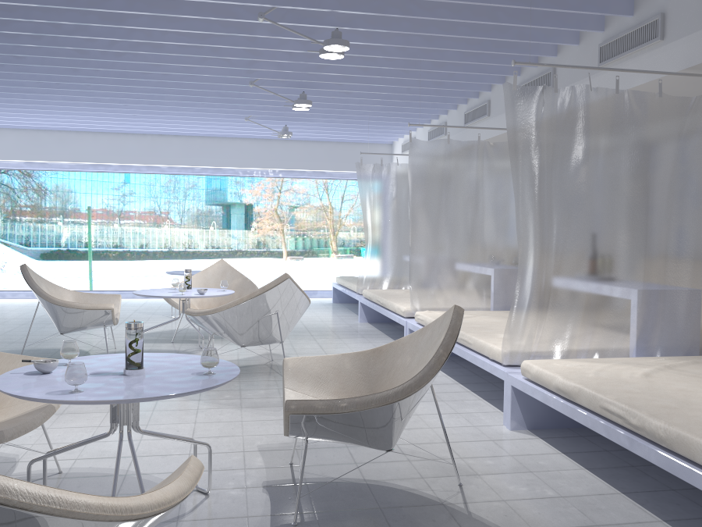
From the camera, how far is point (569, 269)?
12.4ft

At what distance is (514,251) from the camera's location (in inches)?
239

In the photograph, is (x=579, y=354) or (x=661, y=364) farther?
(x=579, y=354)

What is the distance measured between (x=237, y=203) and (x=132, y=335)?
32.9ft

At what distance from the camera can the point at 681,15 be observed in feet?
12.8

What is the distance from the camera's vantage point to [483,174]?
598 cm

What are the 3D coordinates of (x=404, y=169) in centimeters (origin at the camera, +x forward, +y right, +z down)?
(813, 63, -110)

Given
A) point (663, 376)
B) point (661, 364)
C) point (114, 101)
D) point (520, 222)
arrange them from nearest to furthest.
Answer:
1. point (663, 376)
2. point (661, 364)
3. point (520, 222)
4. point (114, 101)

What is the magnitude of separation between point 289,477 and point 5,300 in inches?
330

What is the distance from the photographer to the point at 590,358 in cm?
366

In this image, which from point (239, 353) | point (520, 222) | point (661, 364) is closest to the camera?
point (661, 364)

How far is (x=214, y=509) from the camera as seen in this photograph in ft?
8.61

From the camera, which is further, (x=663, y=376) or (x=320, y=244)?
(x=320, y=244)

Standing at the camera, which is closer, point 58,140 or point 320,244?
point 58,140

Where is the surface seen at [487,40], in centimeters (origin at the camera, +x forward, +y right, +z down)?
(529, 105, -172)

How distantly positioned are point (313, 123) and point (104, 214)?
4683mm

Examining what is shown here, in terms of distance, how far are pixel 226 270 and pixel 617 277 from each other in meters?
4.24

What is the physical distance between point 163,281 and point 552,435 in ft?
31.5

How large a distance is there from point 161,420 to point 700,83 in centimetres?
378

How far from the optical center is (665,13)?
4032mm

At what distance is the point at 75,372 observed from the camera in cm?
218

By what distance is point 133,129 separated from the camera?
990 centimetres

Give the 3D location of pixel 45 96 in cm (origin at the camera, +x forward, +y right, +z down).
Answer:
(771, -337, -184)
